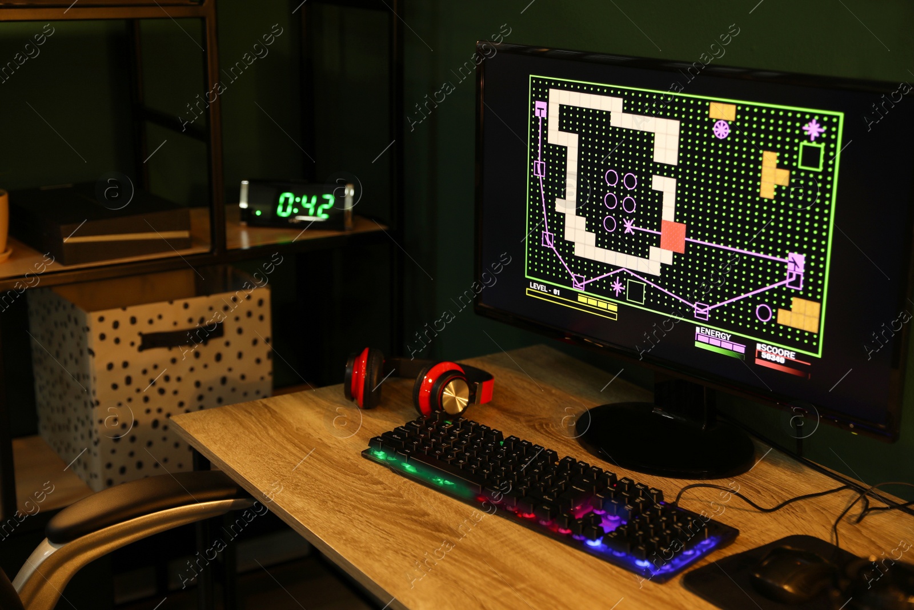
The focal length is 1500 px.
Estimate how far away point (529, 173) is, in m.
1.799
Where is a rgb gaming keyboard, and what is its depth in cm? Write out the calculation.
Position in the image: (551, 493)
Endpoints: (373, 438), (718, 548)
Apparent size = sqrt((718 - 373)**2 + (548 - 438)**2) = 362 px
Real size ~ 37.4 cm
Distance = focal length * real size / apparent size = 1500 * 37.4 / 362 = 155.0 cm
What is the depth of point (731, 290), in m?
1.609
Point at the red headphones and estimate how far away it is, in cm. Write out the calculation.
Position in the image: (427, 388)
Endpoints: (347, 375), (491, 390)
Apparent size = sqrt((491 - 347)**2 + (390 - 375)**2) = 145 px
Real size ~ 17.4 cm
Distance = focal length * real size / apparent size = 1500 * 17.4 / 145 = 180.0 cm
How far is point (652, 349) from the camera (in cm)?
171.0
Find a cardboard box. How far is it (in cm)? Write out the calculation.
Position in the image: (144, 364)
Endpoints: (39, 421), (269, 298)
Apparent size = sqrt((269 - 39)**2 + (421 - 298)**2) = 261 px
Real size ~ 37.3 cm
Distance = focal length * real size / apparent size = 1500 * 37.3 / 261 = 214.4 cm
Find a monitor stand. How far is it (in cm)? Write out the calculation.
Position in the image: (666, 434)
Endpoints: (575, 423), (754, 447)
Apparent size = sqrt((754 - 575)**2 + (447 - 423)**2) = 181 px
Real size ~ 20.7 cm
Distance = focal length * real size / apparent size = 1500 * 20.7 / 181 = 171.5 cm
